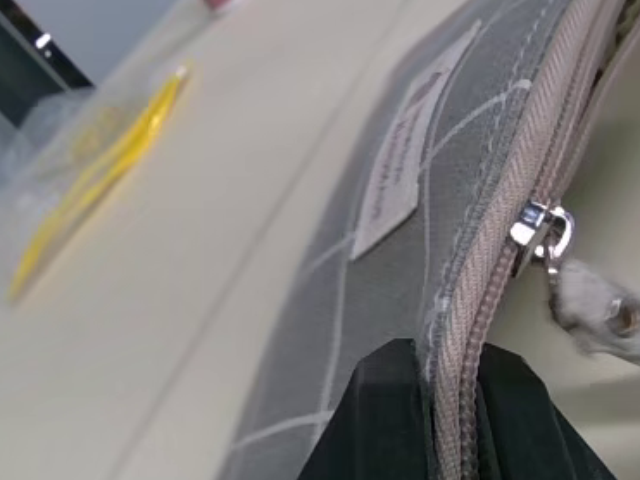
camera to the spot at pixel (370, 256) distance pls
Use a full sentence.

The range from the camera to the spot at pixel (370, 256) is 5.6in.

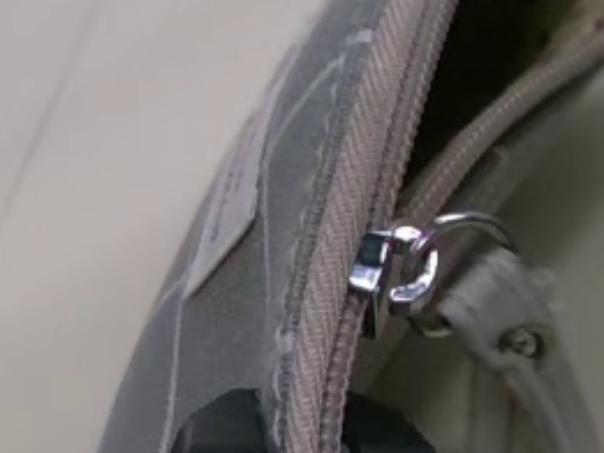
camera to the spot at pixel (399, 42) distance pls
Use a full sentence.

The range from the camera to the spot at pixel (399, 42) is 3.9in.

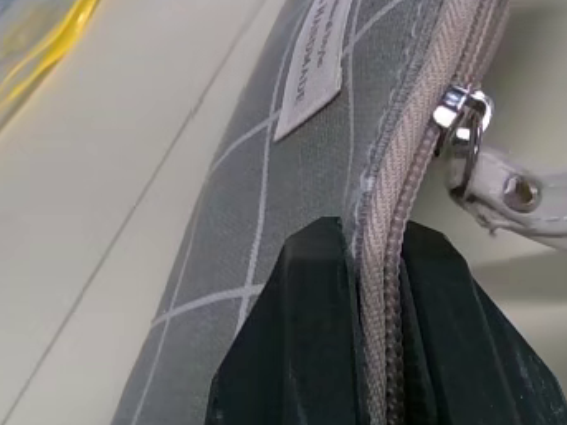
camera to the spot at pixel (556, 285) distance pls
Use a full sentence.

The range from the camera to the spot at pixel (556, 285) is 5.5in.

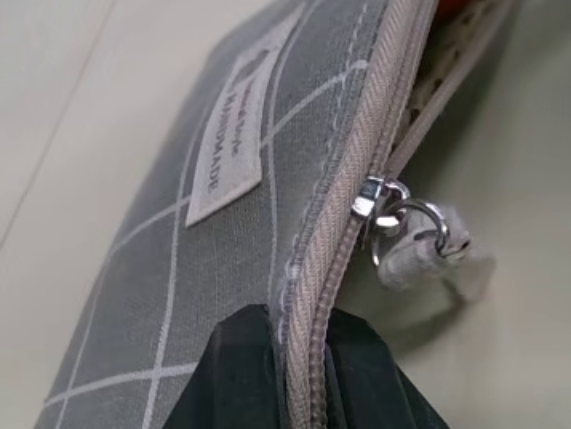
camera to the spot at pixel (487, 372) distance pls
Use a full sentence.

The range from the camera to the spot at pixel (487, 372) is 4.8in.

